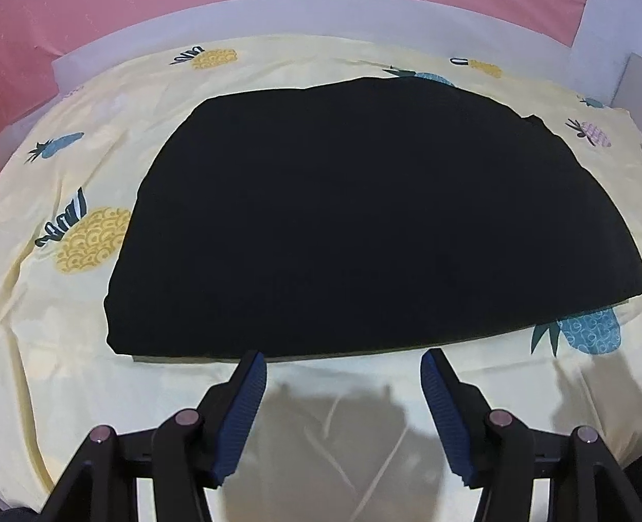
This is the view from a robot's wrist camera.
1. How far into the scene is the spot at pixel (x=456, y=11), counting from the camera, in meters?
0.609 meters
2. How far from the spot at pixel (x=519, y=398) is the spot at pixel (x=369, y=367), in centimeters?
12.8 centimeters
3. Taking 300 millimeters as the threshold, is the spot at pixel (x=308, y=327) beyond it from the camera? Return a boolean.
false
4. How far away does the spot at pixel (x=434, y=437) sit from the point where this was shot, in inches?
7.5 inches
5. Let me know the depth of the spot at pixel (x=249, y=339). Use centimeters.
19.0 centimeters
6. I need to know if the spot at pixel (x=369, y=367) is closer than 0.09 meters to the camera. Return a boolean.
false
